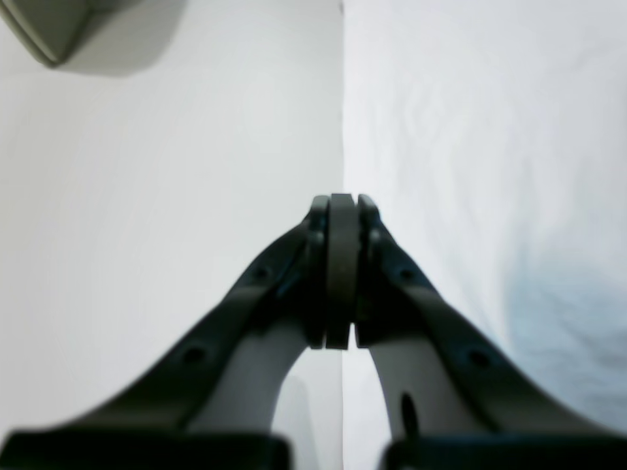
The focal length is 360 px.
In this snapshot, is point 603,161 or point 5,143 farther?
point 5,143

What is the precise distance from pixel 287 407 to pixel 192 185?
20.1 centimetres

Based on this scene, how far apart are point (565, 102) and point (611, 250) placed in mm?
138

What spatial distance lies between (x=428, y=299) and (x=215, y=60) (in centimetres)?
40.5

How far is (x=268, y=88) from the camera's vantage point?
361 mm

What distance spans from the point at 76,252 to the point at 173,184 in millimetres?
95

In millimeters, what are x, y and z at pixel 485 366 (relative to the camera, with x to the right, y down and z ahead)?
(31, 23, 60)

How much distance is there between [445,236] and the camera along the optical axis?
0.25 m

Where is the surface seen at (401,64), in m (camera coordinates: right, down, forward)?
(0.086, -0.165, 0.339)

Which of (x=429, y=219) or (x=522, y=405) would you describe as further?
(x=429, y=219)

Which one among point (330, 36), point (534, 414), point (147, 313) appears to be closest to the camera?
point (534, 414)

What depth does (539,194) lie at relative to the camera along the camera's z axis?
0.25 meters

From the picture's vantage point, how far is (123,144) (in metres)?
0.36

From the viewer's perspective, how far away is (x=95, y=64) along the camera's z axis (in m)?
0.44

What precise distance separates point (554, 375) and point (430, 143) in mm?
188

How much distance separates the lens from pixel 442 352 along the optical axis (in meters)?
0.06

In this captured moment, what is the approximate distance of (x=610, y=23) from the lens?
31.4 centimetres

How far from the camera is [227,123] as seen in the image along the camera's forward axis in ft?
1.14

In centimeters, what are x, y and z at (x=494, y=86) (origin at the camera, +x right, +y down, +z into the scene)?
(16.2, -13.3, 30.4)

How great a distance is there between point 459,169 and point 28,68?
525 mm

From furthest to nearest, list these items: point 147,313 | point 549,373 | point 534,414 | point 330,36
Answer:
point 330,36, point 147,313, point 549,373, point 534,414

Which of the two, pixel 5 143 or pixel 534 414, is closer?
pixel 534 414

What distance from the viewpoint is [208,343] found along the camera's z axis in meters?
0.07
